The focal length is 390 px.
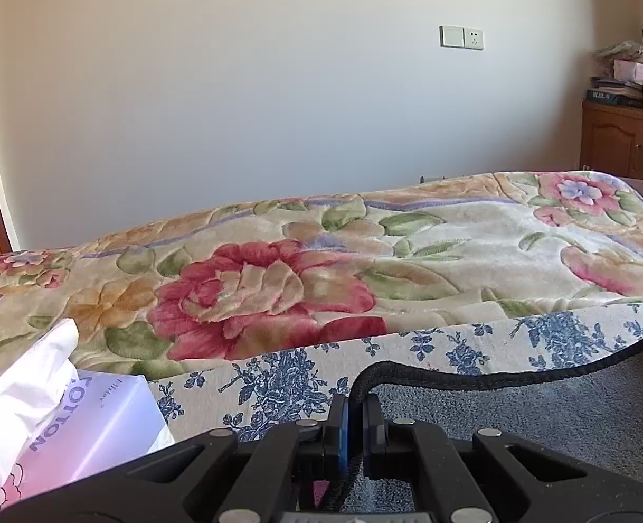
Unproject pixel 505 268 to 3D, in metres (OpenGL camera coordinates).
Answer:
(0.194, -0.003, -0.385)

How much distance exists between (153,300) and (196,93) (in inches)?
37.33

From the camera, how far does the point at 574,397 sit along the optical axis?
0.174m

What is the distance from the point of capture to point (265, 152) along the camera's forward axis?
1231mm

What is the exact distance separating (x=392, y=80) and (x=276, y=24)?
413mm

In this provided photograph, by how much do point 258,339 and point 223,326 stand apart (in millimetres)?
46

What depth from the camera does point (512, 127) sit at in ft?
4.056

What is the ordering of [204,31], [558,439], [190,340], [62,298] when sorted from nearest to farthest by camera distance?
[558,439] < [190,340] < [62,298] < [204,31]

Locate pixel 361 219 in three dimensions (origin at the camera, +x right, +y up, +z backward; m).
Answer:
(0.055, 0.059, -0.543)

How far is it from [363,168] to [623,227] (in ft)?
2.933

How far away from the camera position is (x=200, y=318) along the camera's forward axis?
367mm

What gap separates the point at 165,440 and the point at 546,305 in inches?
12.10

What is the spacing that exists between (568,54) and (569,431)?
152.7 centimetres

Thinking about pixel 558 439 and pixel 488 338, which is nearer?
pixel 558 439

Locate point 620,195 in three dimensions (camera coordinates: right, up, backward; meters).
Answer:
(0.544, 0.143, -0.567)

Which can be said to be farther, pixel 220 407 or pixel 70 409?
pixel 220 407

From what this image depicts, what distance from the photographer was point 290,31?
1079 millimetres

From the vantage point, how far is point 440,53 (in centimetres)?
113.1

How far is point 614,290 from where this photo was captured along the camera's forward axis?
0.329 metres

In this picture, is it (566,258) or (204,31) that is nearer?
(566,258)

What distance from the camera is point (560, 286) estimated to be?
1.138ft

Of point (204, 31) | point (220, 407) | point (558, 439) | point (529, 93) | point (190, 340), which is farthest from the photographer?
point (529, 93)

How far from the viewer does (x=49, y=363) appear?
15.5 cm
